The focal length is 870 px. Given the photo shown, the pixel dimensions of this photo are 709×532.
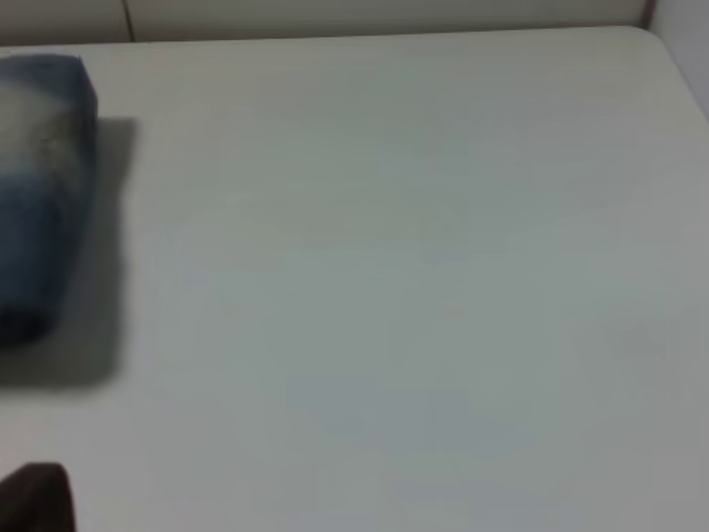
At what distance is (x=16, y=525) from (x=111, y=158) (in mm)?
499

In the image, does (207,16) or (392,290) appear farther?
(207,16)

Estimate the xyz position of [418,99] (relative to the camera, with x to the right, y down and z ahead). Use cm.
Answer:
(4.5, -11.8, 62.4)

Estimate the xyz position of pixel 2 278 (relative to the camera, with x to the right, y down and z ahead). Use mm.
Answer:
(-171, 7, 435)

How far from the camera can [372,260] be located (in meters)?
0.510

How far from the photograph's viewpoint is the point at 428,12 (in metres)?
0.684

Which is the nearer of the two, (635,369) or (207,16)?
(635,369)

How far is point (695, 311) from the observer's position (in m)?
0.485

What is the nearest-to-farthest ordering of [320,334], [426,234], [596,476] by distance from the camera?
[596,476] → [320,334] → [426,234]

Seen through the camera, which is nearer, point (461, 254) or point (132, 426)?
point (132, 426)

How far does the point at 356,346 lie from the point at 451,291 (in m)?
0.067

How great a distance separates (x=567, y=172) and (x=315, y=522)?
11.66 inches

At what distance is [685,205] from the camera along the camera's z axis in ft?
1.802

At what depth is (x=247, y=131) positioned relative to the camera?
593 millimetres

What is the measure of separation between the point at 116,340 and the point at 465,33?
37.7 cm

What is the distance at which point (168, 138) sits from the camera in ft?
1.918

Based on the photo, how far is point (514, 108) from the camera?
0.620 m

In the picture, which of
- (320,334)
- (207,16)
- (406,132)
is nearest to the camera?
(320,334)

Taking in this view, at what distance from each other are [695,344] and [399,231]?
179mm

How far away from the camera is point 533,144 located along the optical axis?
0.591 metres

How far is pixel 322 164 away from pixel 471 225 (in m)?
0.108

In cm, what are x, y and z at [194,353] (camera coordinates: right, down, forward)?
(-8.3, 4.6, 45.8)

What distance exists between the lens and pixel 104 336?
0.466 m
